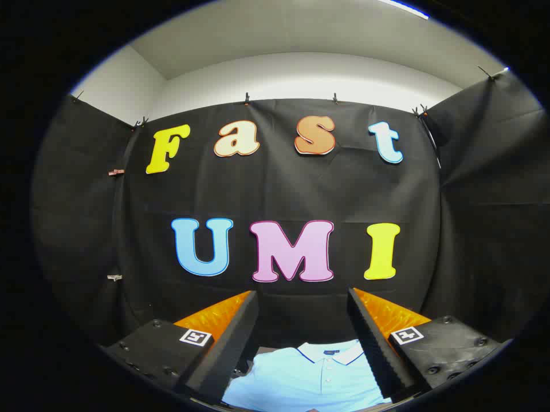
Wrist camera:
Compared with point (414, 148), is point (447, 283) farther from the camera? Format: JSON -> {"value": false}
Please report the distance between the lens and point (431, 234). I need it in meters. Round it. Format: JSON -> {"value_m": 0.67}
Find the distance between point (381, 114) and the camera. I need it in meters. Round it. Format: JSON -> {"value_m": 0.85}
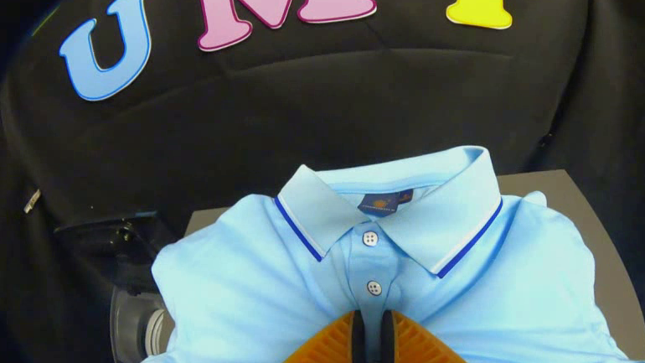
Please report the distance between the lens and point (379, 85). I need it in meters. Round it. Format: JSON -> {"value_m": 0.56}
Find the distance between point (342, 71) and the camera. I need it in meters. Round it. Format: JSON -> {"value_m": 0.53}
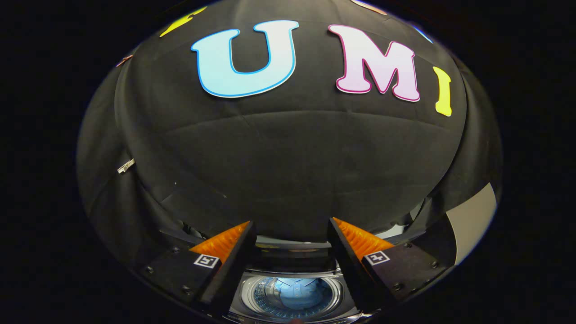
Please report the distance between the lens and point (321, 227). I need it in meters. Round it. Format: JSON -> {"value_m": 0.70}
Find the distance between point (207, 70) and the camera. I need it in meters. Round it. Format: JSON -> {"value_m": 0.27}
